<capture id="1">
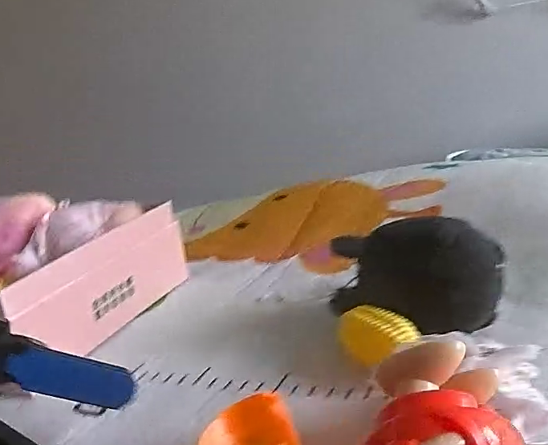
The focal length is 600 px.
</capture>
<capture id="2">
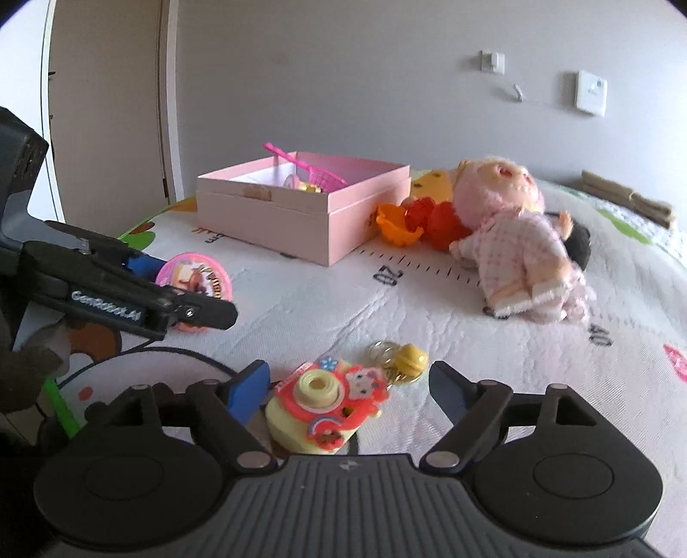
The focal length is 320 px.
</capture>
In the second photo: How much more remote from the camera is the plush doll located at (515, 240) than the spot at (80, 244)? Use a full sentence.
The plush doll located at (515, 240) is more remote from the camera than the spot at (80, 244) by 7.3 cm.
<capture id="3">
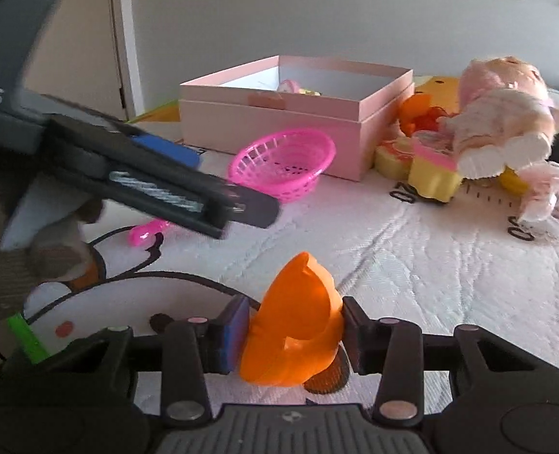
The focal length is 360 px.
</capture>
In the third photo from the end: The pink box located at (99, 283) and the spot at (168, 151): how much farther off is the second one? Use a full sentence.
Depth-wise, the spot at (168, 151) exceeds the pink box located at (99, 283) by 97.9 cm.
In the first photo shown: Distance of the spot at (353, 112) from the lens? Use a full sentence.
By my estimate, the spot at (353, 112) is 124.8 cm from the camera.
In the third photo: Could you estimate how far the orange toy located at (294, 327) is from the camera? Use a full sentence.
Looking through the camera, the orange toy located at (294, 327) is about 11.8 cm away.
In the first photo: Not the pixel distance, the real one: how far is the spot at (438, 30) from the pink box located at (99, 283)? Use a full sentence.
The distance from the spot at (438, 30) to the pink box located at (99, 283) is 97.7 cm.
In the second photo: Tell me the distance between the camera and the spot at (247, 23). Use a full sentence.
Measured from the camera, the spot at (247, 23) is 99.6 cm away.
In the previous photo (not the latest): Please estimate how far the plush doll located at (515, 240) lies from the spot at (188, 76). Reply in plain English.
Straight-line distance, the plush doll located at (515, 240) to the spot at (188, 76): 169.6 cm.
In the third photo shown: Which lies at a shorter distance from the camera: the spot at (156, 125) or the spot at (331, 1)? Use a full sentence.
Between the spot at (156, 125) and the spot at (331, 1), the one closer to the camera is the spot at (156, 125).
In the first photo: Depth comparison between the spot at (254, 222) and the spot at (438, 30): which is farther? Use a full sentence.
As for the spot at (254, 222) and the spot at (438, 30), the farther away is the spot at (438, 30).
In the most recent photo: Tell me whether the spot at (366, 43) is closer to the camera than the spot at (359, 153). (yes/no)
No
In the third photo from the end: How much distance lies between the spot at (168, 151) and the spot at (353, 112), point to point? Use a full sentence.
Between the spot at (168, 151) and the spot at (353, 112), the distance is 43.6 cm.
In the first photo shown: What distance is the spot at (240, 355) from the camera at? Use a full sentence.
From where the picture was taken, the spot at (240, 355) is about 34.6 cm away.
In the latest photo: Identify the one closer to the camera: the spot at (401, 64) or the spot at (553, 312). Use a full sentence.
Comparing the spot at (401, 64) with the spot at (553, 312), the nearer to the camera is the spot at (553, 312).
